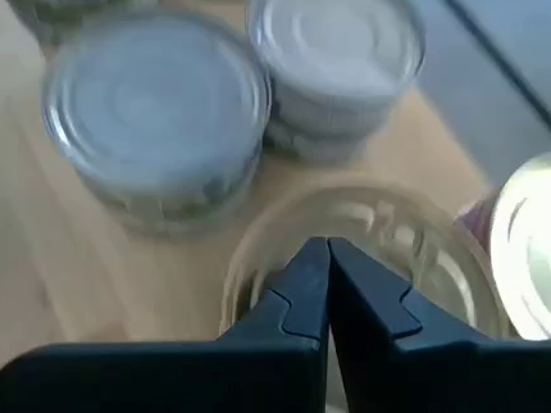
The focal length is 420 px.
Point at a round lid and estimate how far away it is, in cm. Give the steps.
Position in the image: (158, 100)
Edges: (44, 100), (268, 100)
Apparent size = 268 − 44 = 224 px
Physical size ≈ 8.6 cm
Distance = focal length × physical size ÷ apparent size = 420 × 8.6 ÷ 224 = 16.1 cm
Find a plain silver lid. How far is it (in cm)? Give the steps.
Position in the image: (333, 26)
Edges: (251, 11), (422, 54)
Apparent size = √((422 − 251)² + (54 − 11)²) = 176 px
Physical size ≈ 8.2 cm
Distance = focal length × physical size ÷ apparent size = 420 × 8.2 ÷ 176 = 19.6 cm
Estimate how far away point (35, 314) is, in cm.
30.7
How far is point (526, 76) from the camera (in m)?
1.737
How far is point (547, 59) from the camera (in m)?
1.804
